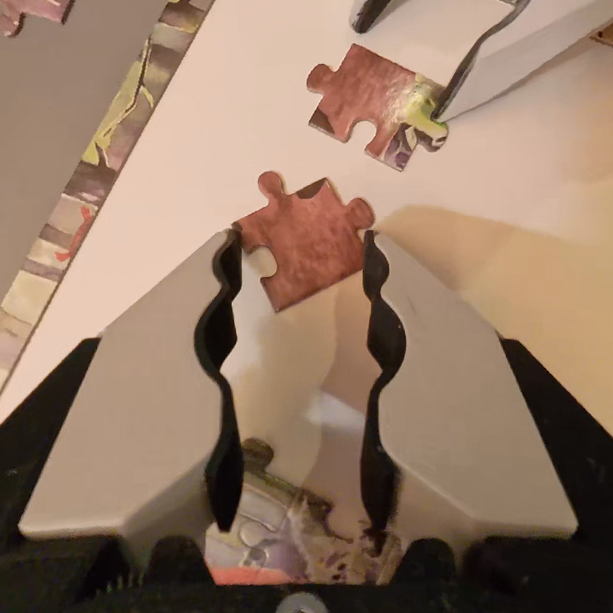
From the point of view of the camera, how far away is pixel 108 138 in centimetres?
15.7

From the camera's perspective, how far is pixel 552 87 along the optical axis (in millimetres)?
156

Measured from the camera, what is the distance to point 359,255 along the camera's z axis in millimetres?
153

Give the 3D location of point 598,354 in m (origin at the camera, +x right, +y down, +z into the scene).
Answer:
(0.089, 0.014, 0.148)

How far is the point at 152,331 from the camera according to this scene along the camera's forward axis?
0.10 metres

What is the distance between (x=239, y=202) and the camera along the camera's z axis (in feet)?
0.51

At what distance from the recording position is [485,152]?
0.15 m

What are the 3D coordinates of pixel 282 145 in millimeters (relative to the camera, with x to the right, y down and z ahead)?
(-7, -52, 156)

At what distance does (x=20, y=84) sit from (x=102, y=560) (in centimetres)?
16.0

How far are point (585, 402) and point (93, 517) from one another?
0.454 ft

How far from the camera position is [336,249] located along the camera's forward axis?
15.3 centimetres

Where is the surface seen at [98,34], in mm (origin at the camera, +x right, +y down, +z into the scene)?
(-69, -91, 161)

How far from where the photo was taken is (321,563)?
14.5 cm

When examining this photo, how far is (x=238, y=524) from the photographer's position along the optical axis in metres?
0.15
